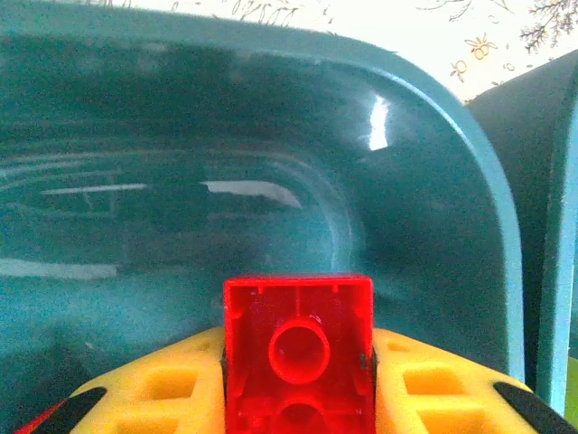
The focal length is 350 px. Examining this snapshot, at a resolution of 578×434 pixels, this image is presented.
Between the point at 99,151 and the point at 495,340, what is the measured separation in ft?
0.388

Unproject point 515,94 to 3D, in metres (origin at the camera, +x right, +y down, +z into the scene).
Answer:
(0.076, -0.042, 0.119)

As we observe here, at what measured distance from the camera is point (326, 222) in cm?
13.2

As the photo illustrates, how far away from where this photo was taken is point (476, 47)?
0.525 ft

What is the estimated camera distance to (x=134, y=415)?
0.056m

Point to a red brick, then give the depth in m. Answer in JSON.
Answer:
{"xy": [298, 316], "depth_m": 0.071}

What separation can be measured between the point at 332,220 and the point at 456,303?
5.2 centimetres

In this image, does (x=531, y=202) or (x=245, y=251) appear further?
(x=245, y=251)

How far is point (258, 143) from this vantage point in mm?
116

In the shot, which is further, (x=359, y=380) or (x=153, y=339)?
(x=153, y=339)

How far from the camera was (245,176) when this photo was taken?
12.2 centimetres

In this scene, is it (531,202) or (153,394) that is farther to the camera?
(531,202)

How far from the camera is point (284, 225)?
0.128 meters

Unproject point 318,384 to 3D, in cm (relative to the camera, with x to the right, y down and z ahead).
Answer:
(0.5, 3.4, 7.2)

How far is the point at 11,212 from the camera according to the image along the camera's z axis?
100 mm

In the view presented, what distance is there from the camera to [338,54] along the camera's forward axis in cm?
6.5

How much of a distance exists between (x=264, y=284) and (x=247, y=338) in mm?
13

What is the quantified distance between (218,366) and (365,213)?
0.238 feet
